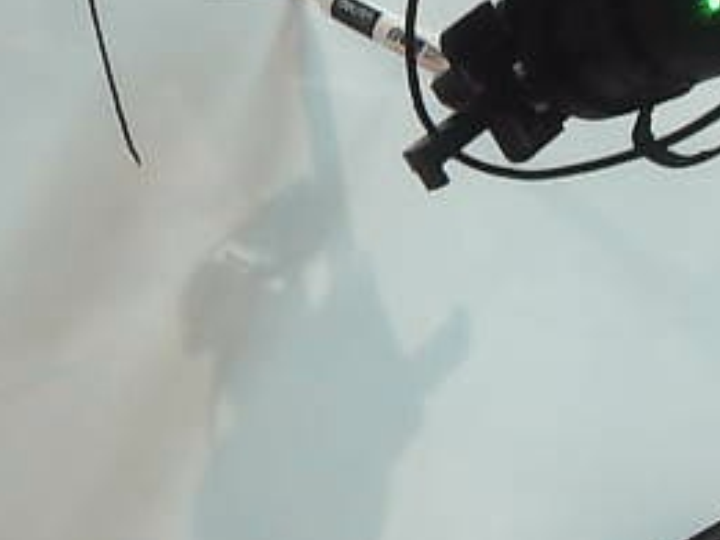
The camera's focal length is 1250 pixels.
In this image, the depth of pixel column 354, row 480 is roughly 67.5 cm.
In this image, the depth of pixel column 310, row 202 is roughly 63.3 cm.
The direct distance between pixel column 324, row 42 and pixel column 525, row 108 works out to 17.4 cm.
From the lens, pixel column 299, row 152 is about 62.4 cm away.
